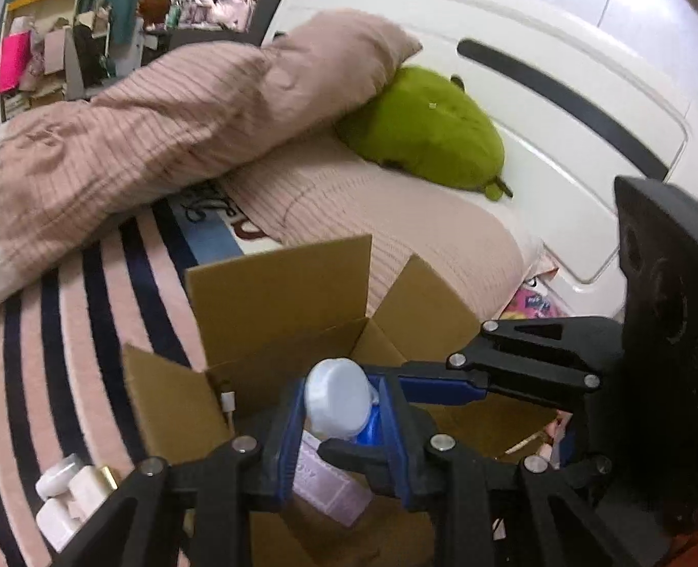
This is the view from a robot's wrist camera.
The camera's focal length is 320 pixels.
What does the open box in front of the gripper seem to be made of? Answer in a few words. Brown cardboard
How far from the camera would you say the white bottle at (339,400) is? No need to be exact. 0.10m
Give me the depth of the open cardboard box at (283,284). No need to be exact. 0.19m
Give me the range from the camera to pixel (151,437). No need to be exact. 0.10m
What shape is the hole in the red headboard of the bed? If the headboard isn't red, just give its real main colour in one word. White
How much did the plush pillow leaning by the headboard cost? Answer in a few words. Can't tell from the photo
